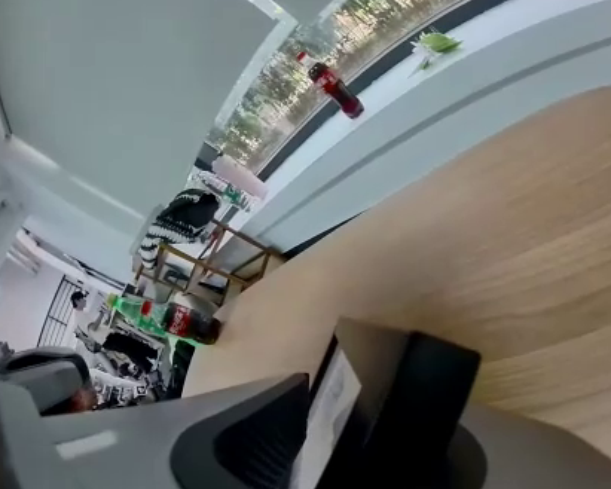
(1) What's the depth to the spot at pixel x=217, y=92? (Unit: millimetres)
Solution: 786 mm
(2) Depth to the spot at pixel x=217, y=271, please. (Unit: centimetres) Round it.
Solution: 108 cm
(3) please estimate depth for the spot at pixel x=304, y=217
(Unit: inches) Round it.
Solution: 40 in
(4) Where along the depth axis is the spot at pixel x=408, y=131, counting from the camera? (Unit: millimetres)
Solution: 564 mm
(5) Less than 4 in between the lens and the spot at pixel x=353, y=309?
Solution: Nope
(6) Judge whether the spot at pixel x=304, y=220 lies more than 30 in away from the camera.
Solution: Yep
